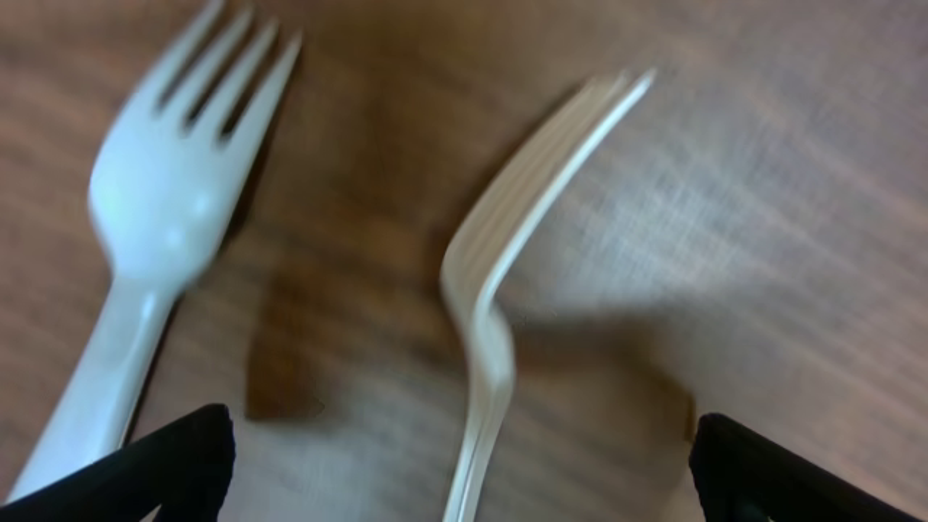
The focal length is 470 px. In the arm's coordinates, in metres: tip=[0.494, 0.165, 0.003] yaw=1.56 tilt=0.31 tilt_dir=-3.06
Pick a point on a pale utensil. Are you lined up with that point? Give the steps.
Pale utensil: pixel (171, 167)
Spot straight below the gripper: (462, 413)
Error right in the picture ≈ -0.055 m
Error up in the picture ≈ 0.051 m
Picture right, in the arm's axes = (cos(yaw), sin(yaw)) = (cos(1.56), sin(1.56)) = (0.011, 1.000)
Picture up, in the arm's axes = (-sin(yaw), cos(yaw)) = (-1.000, 0.011)
Move = error right × picture right + error up × picture up = -0.055 × (0.011, 1.000) + 0.051 × (-1.000, 0.011) = (-0.052, -0.054) m
New position = tip + move = (0.494, 0.165) + (-0.052, -0.054) = (0.442, 0.111) m
Distance to move = √((-0.052)² + (-0.054)²) = 0.075 m
Lined up (within 0.02 m)? 0.075 ≥ 0.02, so no
